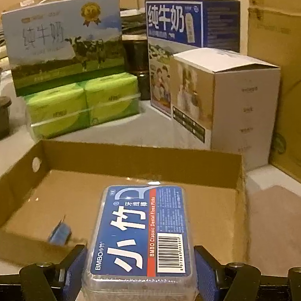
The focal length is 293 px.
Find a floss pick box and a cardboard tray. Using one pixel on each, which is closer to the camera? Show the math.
Floss pick box: at (142, 239), depth ≈ 13.0 cm
Cardboard tray: at (140, 154), depth ≈ 44.5 cm
Compare the depths: 13.0 < 44.5
Closer: floss pick box
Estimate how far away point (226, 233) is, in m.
0.367
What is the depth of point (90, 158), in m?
0.474
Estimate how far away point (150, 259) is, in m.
0.120
